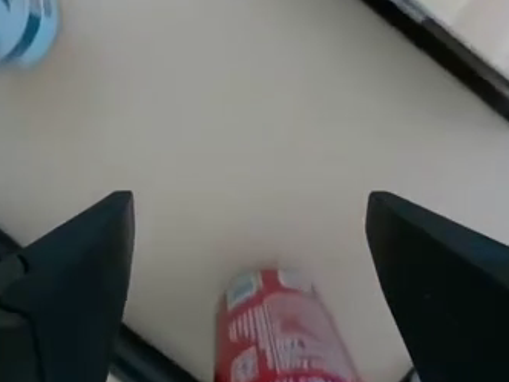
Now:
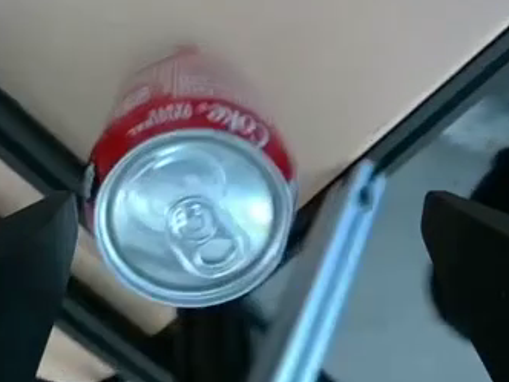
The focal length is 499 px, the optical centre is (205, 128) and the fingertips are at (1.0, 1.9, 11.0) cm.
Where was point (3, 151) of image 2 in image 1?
[130, 380]
